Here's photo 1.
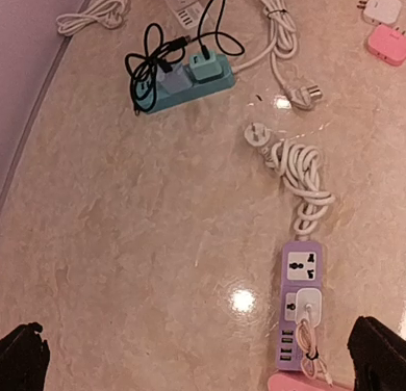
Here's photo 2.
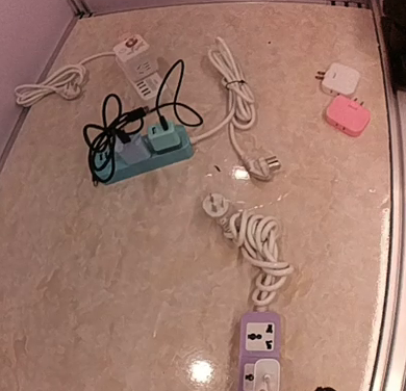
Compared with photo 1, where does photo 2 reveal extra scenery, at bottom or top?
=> top
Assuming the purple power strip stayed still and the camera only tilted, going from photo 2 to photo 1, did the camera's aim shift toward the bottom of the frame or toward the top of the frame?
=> toward the bottom of the frame
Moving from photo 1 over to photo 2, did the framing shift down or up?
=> up
